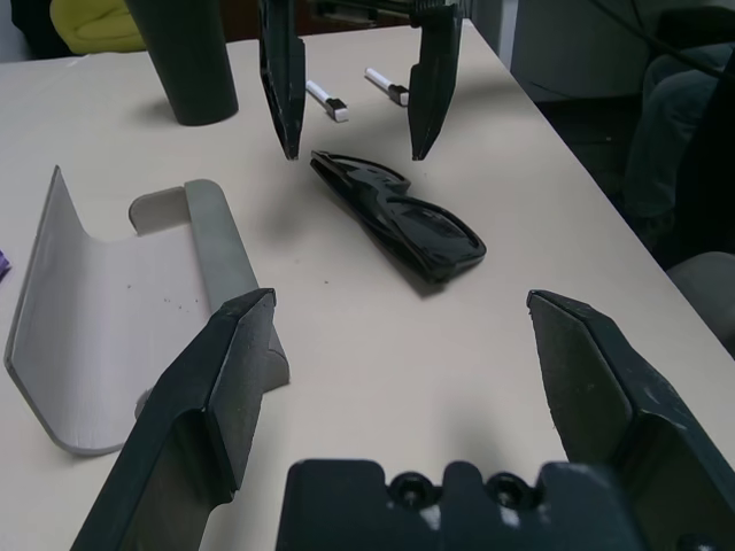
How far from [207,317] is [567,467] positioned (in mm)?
192

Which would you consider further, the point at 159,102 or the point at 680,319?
the point at 159,102

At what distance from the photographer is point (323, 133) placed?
0.383 meters

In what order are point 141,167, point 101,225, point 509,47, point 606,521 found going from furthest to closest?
1. point 509,47
2. point 141,167
3. point 101,225
4. point 606,521

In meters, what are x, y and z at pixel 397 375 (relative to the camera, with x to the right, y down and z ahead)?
(0.012, 0.040, 0.183)

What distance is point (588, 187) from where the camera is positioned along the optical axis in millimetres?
277

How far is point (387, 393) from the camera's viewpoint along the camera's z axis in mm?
178

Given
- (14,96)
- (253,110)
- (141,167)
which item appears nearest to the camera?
(141,167)

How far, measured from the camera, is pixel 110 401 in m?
0.184

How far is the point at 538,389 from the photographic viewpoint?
6.77 inches

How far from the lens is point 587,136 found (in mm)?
1846

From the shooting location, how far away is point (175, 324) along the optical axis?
0.717 feet

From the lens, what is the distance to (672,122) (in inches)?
39.96

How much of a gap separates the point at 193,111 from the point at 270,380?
12.97 inches

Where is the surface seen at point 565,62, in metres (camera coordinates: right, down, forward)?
(0.808, -0.883, 1.842)

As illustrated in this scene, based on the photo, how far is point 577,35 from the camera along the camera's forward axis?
1780mm

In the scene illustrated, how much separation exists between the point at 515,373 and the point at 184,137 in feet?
1.187

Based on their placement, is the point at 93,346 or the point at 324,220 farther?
the point at 324,220

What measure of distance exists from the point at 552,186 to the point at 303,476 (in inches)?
10.56

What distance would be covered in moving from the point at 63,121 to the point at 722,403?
587 mm

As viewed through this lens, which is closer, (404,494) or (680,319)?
(404,494)

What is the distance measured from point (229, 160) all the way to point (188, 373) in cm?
30.7

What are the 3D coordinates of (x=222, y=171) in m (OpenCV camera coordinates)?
(-0.112, -0.081, 0.345)
